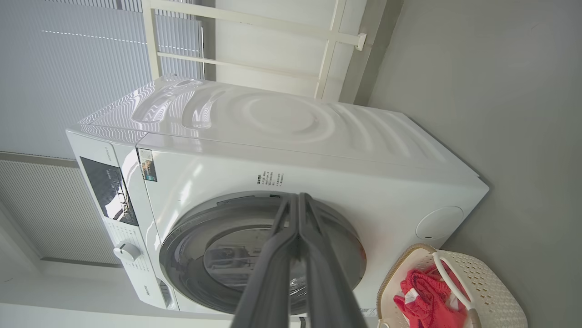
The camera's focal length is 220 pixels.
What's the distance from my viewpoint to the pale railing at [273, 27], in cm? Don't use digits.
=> One hundred centimetres.
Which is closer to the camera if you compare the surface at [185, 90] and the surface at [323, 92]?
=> The surface at [185, 90].
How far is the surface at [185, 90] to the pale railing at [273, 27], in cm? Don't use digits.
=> Sixty centimetres.
